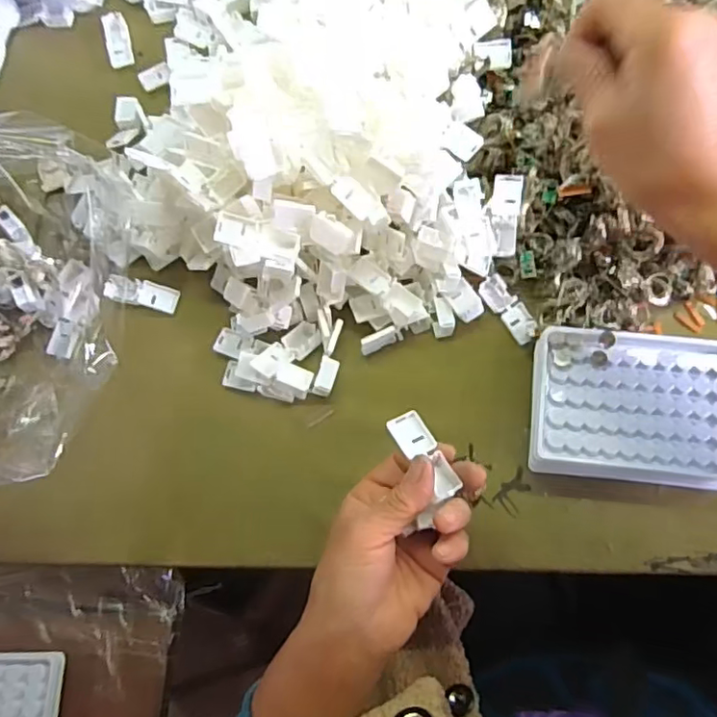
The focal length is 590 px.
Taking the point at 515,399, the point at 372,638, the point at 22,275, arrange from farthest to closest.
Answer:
the point at 22,275 → the point at 515,399 → the point at 372,638

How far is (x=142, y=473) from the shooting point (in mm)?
420

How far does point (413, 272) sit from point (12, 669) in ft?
1.337

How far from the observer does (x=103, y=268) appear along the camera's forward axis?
481 millimetres

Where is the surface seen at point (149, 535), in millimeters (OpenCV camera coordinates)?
(-145, 125, 412)

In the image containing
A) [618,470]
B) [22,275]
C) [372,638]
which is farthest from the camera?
[22,275]

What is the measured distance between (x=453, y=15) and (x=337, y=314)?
27.3cm

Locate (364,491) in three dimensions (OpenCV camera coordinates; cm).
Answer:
(0.4, 8.2, 35.3)

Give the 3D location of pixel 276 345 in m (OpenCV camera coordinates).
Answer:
(-0.058, -0.008, 0.435)

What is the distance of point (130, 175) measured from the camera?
49.2cm

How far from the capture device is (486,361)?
0.431 metres

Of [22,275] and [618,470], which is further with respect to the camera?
[22,275]

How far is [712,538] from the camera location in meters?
0.363

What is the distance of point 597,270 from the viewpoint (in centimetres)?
43.0

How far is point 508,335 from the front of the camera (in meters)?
0.434

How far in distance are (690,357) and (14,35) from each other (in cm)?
63.5

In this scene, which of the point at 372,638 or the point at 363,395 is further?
the point at 363,395

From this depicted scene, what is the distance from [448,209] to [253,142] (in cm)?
13.8

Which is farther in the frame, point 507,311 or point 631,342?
point 507,311

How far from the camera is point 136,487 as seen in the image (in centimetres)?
41.9

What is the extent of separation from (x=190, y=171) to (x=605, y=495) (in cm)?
36.1

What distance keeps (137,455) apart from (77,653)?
0.510 ft

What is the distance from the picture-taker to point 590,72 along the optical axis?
31.2 centimetres
